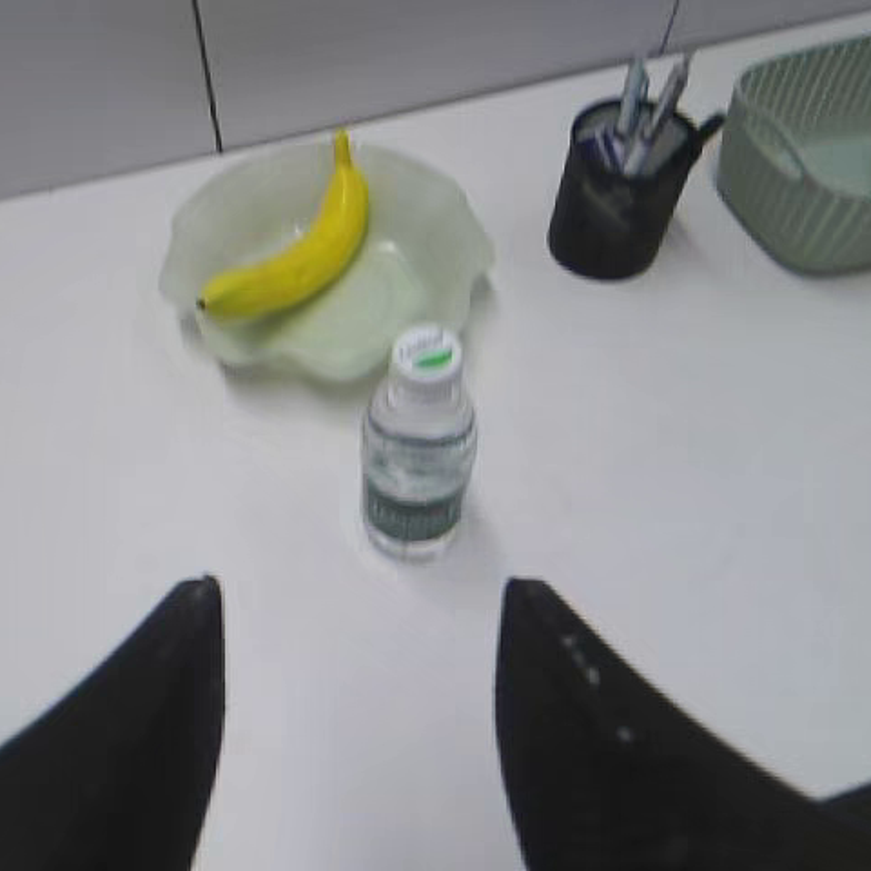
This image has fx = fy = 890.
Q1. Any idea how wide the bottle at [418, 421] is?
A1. Approximately 5.5 centimeters.

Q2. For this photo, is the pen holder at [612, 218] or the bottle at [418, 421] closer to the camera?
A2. The bottle.

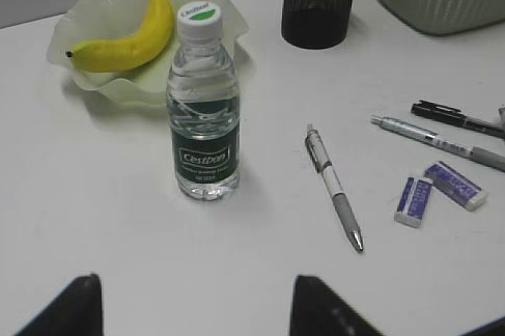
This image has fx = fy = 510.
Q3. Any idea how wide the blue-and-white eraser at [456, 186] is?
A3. Approximately 2.2 centimeters.

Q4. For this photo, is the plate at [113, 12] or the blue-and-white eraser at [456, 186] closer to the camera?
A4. The blue-and-white eraser.

